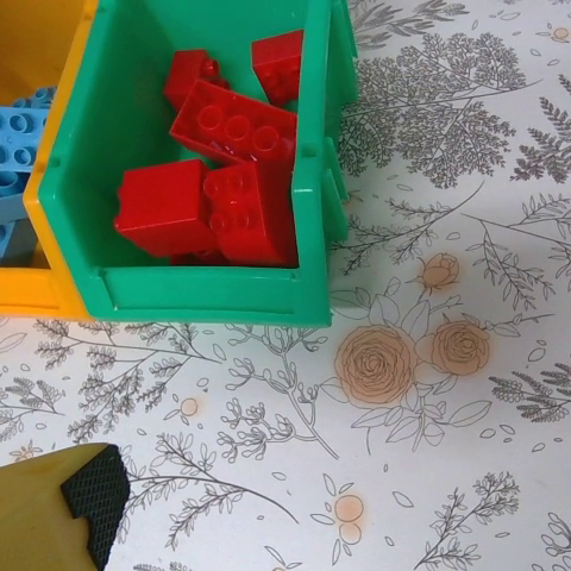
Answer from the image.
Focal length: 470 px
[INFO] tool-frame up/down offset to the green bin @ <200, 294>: down: 0.8in
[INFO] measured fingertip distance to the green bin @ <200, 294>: 5.4in
